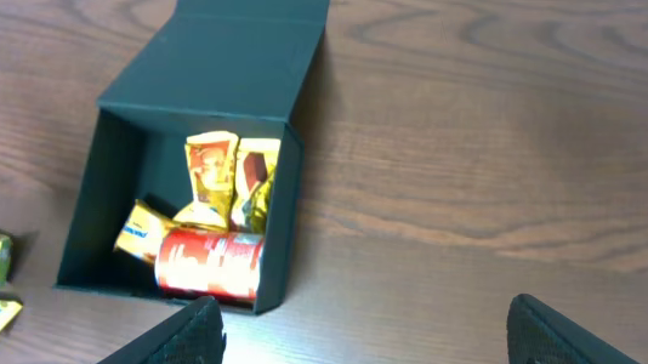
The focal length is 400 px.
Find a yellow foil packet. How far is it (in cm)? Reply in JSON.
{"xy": [148, 226], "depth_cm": 42.3}
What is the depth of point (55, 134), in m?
0.481
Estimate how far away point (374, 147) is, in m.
0.451
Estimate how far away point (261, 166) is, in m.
0.423
